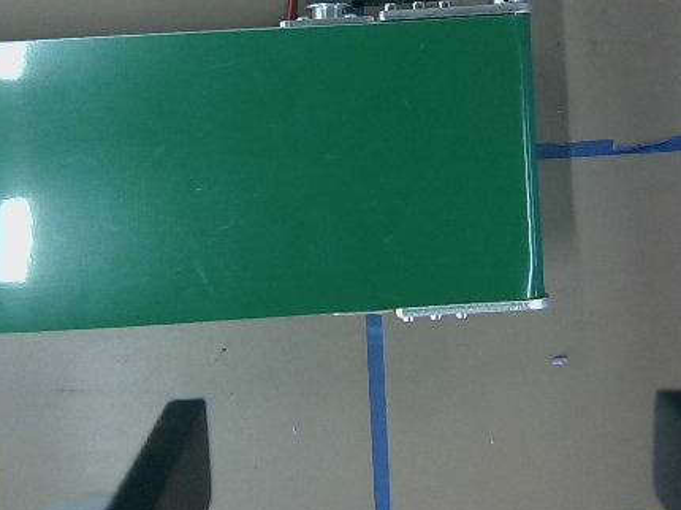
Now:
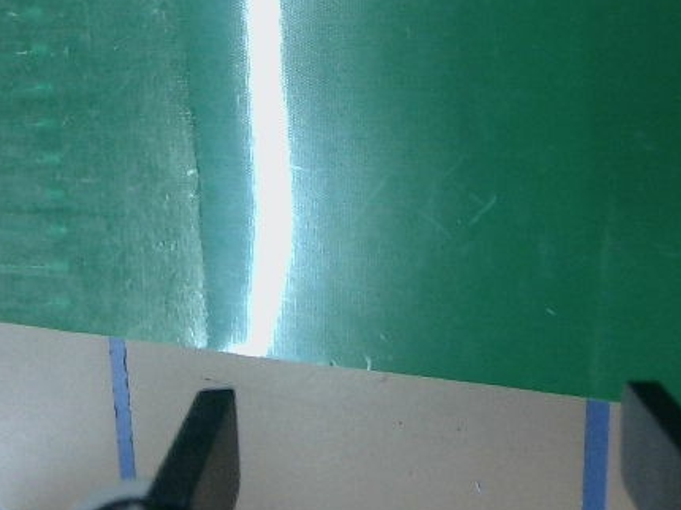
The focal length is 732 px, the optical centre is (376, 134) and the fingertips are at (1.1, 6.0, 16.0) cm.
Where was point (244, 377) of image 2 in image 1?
[97, 381]
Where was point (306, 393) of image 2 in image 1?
[151, 386]
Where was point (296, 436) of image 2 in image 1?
[144, 424]
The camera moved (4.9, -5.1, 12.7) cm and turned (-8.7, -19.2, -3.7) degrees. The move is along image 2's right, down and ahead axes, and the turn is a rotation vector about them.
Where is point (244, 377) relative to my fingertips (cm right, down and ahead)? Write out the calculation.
Same point in image 1: (97, 381)
Lens distortion: small
With the camera's turn undone = (97, 381) rotated by (8.7, 19.2, 3.7) degrees = (350, 241)
Shift in y = 241 - 377 = -136 px
Pixels from centre = 241 - 134 = 107 px
Depth = (focal length * move down - pixels from centre * move ahead) / shift = (732 * (-5.1) - 107 * 12.7) / (-136) = (-3733.2 - 1358.9) / (-136) = -5092.1 / (-136) = 37.4 cm
Right of the camera = (x - centre x) * depth / focal length = (244 - 376) * 37.4 / 732 = -6.7 cm
Down from the camera = (y - centre y) * depth / focal length = (377 - 134) * 37.4 / 732 = 12.4 cm
From the fingertips = (right, down, depth) - fingertips = (-6.7, 12.4, 37.4) - (1.1, 6.0, 16.0) = (-7.8, 6.4, 21.4) cm
If I closed now, would that point be between the fingertips? no
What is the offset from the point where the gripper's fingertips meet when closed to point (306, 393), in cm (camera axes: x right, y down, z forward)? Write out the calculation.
Same point in image 1: (151, 386)
Lens distortion: small
With the camera's turn undone = (151, 386) rotated by (8.7, 19.2, 3.7) degrees = (396, 252)
Shift in y = 252 - 393 = -141 px
Pixels from centre = 252 - 134 = 118 px
Depth = (focal length * move down - pixels from centre * move ahead) / shift = (732 * (-5.1) - 118 * 12.7) / (-141) = (-3733.2 - 1498.6) / (-141) = -5231.8 / (-141) = 37.1 cm
Right of the camera = (x - centre x) * depth / focal length = (306 - 376) * 37.1 / 732 = -3.5 cm
Down from the camera = (y - centre y) * depth / focal length = (393 - 134) * 37.1 / 732 = 13.1 cm
From the fingertips = (right, down, depth) - fingertips = (-3.5, 13.1, 37.1) - (1.1, 6.0, 16.0) = (-4.6, 7.1, 21.1) cm
If I closed now, would that point be between the fingertips? no
